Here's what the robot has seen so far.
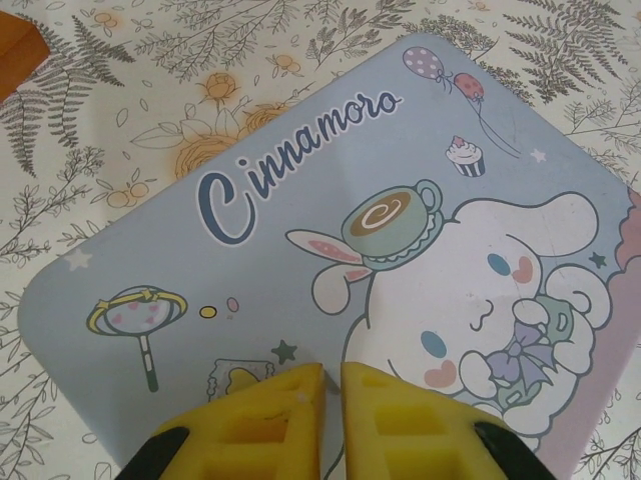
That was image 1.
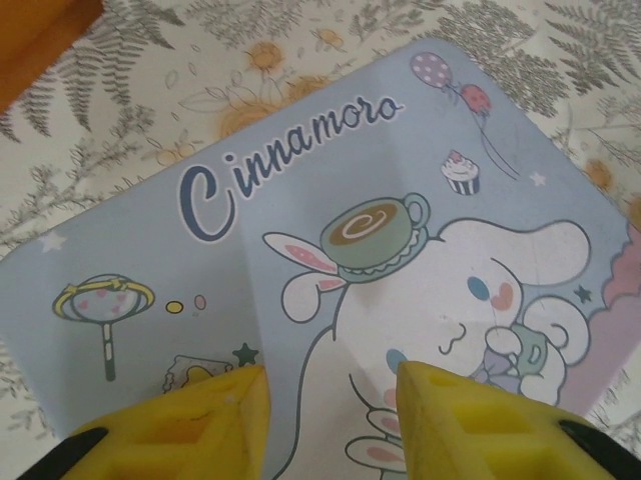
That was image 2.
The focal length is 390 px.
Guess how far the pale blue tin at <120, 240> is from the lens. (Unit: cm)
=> 11.0
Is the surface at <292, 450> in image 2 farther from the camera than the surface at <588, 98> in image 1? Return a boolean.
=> false
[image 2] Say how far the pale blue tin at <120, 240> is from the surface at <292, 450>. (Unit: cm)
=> 7.5
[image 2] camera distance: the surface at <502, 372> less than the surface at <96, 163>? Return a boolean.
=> true
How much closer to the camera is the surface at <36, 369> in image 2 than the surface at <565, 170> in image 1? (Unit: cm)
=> 3.3
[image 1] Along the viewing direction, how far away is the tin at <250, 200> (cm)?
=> 11.7
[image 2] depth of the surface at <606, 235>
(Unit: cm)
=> 12.5
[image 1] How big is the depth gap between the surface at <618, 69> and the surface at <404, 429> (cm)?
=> 22.7
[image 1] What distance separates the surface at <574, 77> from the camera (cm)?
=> 28.6
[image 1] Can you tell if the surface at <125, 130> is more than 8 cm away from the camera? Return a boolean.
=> true
